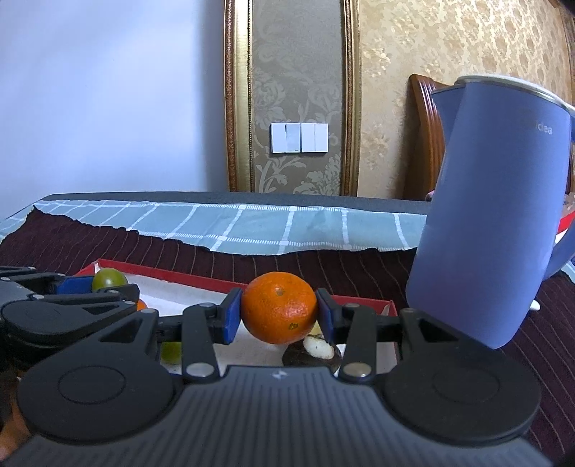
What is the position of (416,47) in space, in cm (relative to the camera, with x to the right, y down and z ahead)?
(50.2, -67.0, 72.4)

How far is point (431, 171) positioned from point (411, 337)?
88.3 cm

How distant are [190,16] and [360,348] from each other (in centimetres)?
95.8

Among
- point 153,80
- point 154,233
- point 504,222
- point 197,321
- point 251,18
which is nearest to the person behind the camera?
point 197,321

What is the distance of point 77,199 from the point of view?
1.933ft

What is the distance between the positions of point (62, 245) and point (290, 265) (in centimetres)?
38.6

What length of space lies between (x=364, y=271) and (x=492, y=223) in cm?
16.9

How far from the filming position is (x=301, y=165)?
802 mm

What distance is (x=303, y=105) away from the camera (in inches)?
28.73

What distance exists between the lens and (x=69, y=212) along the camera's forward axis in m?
0.50

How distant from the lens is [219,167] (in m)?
0.85

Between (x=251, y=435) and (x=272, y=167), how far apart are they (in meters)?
0.79

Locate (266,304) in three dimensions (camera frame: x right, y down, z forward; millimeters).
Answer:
(-6, 34, 118)

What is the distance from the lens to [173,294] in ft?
0.81

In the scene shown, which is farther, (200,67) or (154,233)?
(200,67)

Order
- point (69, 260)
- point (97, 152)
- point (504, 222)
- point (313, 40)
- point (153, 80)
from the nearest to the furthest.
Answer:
point (504, 222)
point (69, 260)
point (313, 40)
point (153, 80)
point (97, 152)

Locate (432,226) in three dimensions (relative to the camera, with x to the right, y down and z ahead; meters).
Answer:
(0.143, -0.002, 0.222)

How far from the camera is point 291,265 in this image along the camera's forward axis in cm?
31.2

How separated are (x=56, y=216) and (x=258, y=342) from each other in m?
0.58

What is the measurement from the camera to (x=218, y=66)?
2.338 ft

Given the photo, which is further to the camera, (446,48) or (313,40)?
(446,48)

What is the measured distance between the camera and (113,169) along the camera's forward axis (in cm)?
79.4

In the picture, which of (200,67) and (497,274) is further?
(200,67)
